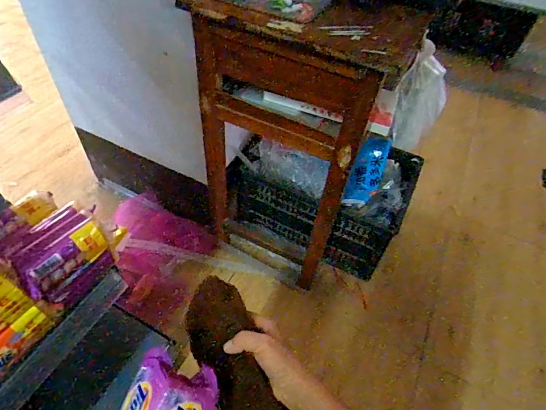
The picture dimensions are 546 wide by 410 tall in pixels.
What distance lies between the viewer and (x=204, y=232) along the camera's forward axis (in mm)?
1124

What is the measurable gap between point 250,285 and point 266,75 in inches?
27.05

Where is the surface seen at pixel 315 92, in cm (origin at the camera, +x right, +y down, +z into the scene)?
(7.5, -19.7, 60.4)

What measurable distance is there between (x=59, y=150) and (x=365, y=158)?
1.191 m

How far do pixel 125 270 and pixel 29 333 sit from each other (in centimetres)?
61.1

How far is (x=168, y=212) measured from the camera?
1.127 m

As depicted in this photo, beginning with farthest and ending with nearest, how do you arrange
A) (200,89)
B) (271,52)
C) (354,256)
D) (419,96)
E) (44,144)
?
(44,144), (354,256), (419,96), (200,89), (271,52)

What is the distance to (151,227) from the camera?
1.109 m

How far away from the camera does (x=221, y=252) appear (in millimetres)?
1115

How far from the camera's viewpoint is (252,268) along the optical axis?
109.9cm

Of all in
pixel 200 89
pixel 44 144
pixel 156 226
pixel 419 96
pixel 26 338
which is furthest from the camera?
pixel 44 144

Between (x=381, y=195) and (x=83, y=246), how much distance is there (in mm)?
751

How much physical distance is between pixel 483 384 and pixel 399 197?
0.472 m

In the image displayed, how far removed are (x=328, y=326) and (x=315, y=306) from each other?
0.221ft

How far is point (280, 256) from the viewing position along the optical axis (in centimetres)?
108.6

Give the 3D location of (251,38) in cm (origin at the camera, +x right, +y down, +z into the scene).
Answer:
(-3.6, -28.1, 58.3)

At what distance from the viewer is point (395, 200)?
0.961 metres

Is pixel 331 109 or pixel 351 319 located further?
pixel 351 319

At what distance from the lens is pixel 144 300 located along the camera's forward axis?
107.5 centimetres

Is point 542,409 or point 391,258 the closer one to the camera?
point 542,409

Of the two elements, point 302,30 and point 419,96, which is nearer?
point 302,30

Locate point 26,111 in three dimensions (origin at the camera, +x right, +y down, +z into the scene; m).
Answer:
(-1.098, -0.417, 1.539)

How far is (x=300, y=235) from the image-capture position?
3.431 feet
